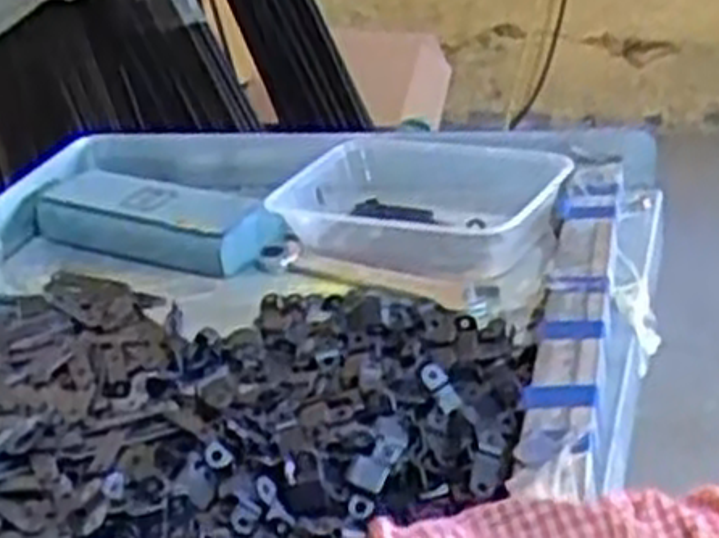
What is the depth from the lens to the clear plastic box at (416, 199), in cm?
72.2
